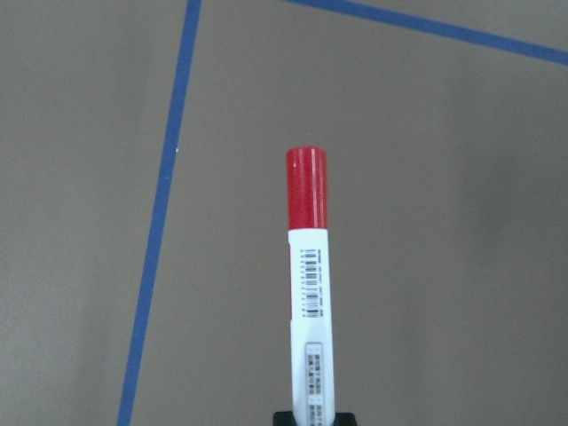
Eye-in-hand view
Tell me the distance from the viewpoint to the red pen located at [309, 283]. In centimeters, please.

about 14.0cm

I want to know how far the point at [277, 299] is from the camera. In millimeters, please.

about 323mm

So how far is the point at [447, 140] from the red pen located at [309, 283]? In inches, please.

about 9.0in

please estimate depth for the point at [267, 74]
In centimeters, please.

about 30.8cm

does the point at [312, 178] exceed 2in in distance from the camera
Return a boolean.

true

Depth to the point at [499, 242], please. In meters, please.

about 0.326m

